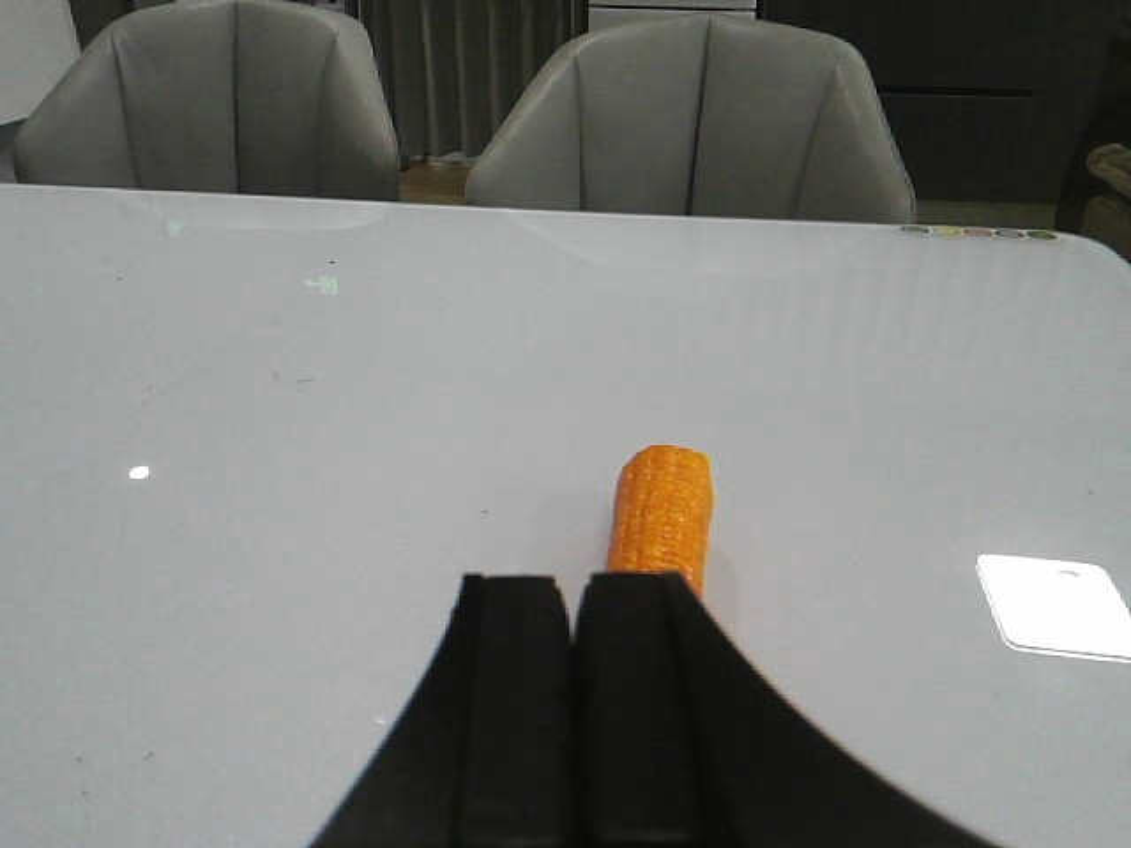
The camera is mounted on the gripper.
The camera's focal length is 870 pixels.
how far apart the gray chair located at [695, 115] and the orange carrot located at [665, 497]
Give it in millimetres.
Roughly 739 mm
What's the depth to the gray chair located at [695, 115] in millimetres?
Roughly 999 mm
